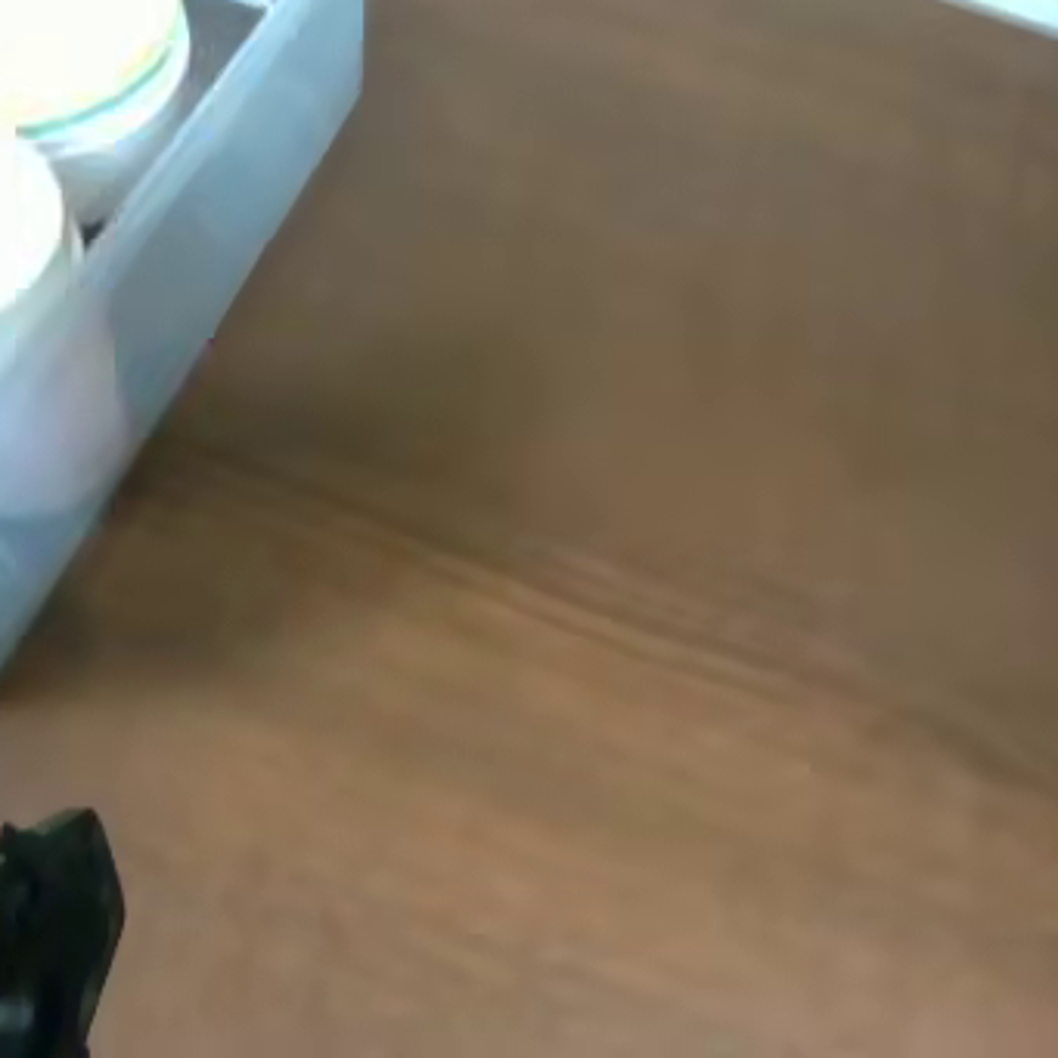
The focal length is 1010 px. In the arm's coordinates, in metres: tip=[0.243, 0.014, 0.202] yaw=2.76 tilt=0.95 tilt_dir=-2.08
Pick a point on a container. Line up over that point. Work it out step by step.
Container: pixel (277, 60)
Going straight down, the gripper lands at: (470, 992)
Error right in the image ≈ -0.088 m
Error up in the image ≈ 0.272 m
Image right, in the arm's axes = (cos(yaw), sin(yaw)) = (cos(2.76), sin(2.76)) = (-0.928, 0.372)
Image up, in the arm's axes = (-sin(yaw), cos(yaw)) = (-0.372, -0.928)
Move = error right · image right + error up · image up = -0.088 · (-0.928, 0.372) + 0.272 · (-0.372, -0.928) = (-0.020, -0.285) m
Goal = tip + move = (0.243, 0.014) + (-0.020, -0.285) = (0.223, -0.271) m
Distance to move = √((-0.020)² + (-0.285)²) = 0.286 m
Lined up already (within 0.02 m)? 0.286 ≥ 0.02, so no
